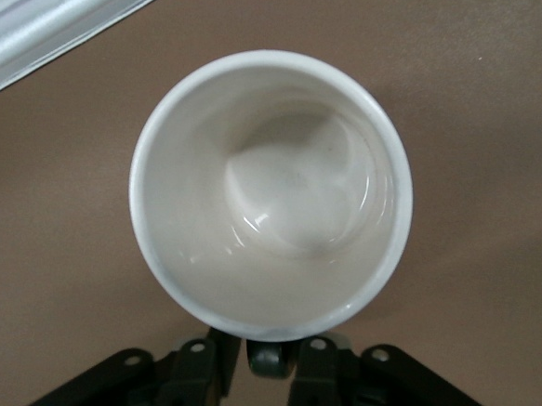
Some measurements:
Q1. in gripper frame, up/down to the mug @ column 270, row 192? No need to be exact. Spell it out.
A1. Up by five centimetres.

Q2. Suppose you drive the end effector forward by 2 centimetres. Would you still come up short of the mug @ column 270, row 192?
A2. Yes.

